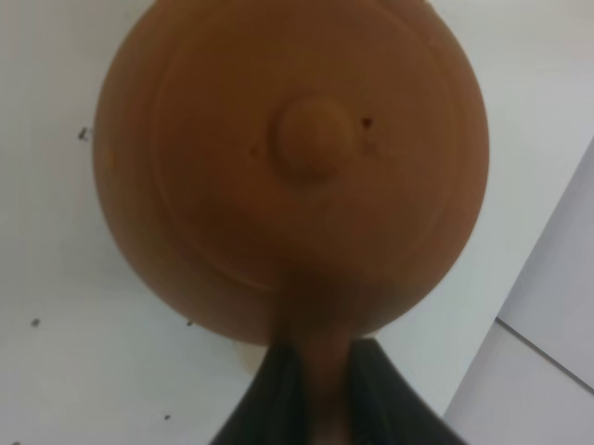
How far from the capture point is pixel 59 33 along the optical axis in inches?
6.66

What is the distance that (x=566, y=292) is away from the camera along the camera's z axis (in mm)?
432

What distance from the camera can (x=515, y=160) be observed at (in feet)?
1.151

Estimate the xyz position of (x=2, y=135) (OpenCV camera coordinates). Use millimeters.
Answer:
(-86, -26, 166)

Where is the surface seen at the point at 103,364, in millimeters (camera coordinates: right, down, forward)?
(-79, 57, 230)

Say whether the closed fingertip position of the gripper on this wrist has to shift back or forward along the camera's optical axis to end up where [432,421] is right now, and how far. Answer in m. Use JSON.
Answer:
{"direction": "back", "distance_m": 0.036}

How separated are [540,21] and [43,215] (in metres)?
0.258

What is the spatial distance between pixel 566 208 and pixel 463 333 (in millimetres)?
122

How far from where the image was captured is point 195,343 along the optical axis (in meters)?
0.256

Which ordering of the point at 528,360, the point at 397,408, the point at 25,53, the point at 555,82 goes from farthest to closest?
1. the point at 528,360
2. the point at 555,82
3. the point at 25,53
4. the point at 397,408

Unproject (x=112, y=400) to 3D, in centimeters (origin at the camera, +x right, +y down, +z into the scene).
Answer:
(-7.9, 7.5, 24.2)

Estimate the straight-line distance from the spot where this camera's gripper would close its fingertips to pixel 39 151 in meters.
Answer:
0.111

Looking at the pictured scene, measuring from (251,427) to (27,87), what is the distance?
131 mm

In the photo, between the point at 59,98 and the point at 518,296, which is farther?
the point at 518,296

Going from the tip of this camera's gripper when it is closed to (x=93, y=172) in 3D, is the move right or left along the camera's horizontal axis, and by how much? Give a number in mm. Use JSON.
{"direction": "left", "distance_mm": 66}

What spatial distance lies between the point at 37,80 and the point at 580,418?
0.421m

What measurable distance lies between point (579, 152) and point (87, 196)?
1.103 ft

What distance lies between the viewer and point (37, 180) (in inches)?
7.02

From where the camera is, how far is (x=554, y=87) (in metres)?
0.336

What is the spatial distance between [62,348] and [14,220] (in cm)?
5.9

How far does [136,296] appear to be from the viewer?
22.2cm

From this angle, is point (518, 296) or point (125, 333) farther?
point (518, 296)

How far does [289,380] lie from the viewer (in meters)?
0.097

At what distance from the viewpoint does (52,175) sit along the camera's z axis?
181 mm

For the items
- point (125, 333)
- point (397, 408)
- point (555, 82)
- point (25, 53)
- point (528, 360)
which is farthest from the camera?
point (528, 360)

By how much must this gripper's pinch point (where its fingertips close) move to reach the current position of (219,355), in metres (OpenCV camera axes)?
(-0.040, 0.033, 0.149)

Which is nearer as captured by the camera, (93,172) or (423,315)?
(93,172)
